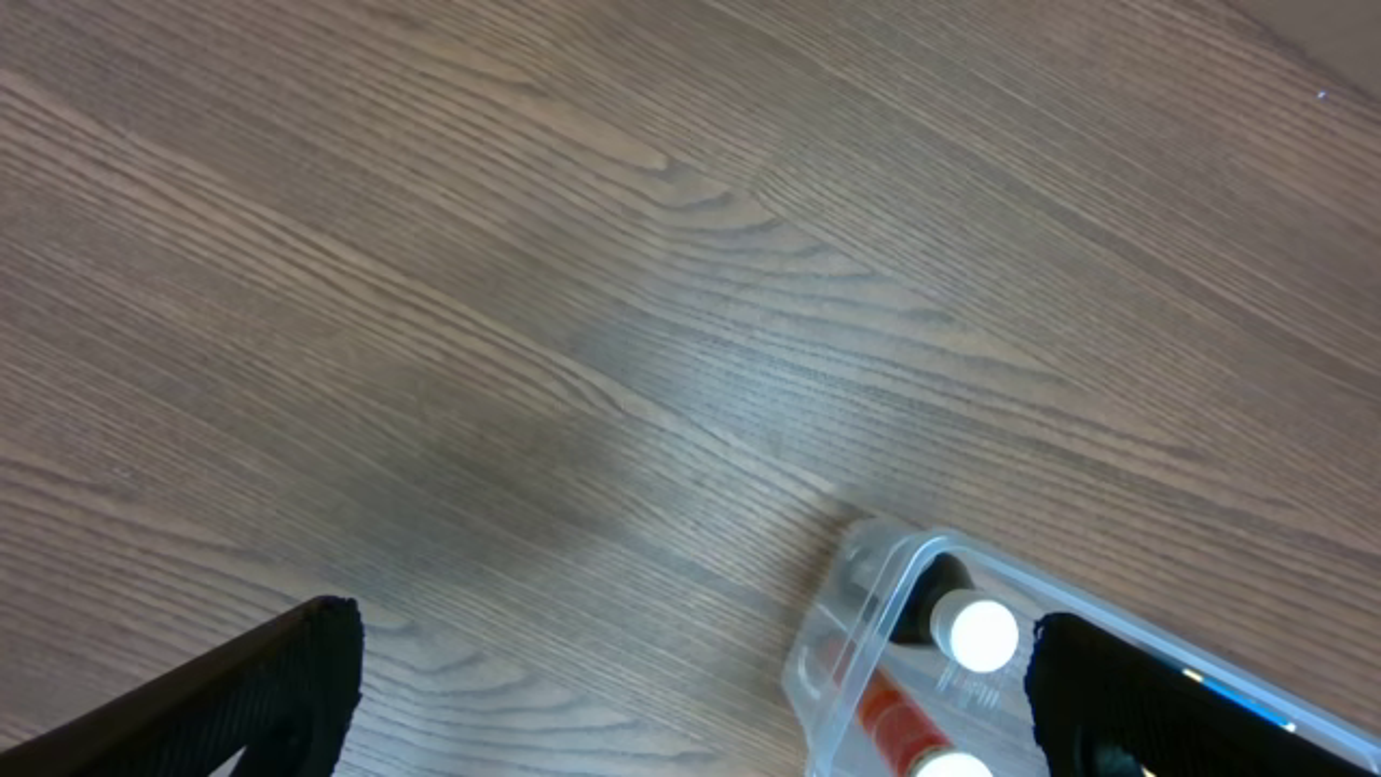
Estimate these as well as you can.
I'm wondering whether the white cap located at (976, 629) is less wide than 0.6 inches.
No

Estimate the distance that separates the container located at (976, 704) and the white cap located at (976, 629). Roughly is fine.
Around 6 inches

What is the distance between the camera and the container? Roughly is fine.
Around 16 inches

